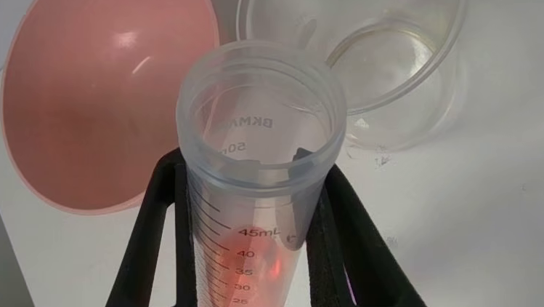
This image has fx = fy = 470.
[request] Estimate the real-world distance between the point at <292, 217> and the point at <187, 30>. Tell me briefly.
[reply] Roughly 0.214 m in a straight line.
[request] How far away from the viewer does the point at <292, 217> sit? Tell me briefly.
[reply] 0.105 m or so.
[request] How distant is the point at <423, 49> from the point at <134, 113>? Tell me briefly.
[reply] Estimated: 0.183 m.
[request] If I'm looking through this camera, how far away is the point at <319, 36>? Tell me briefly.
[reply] 0.261 m.
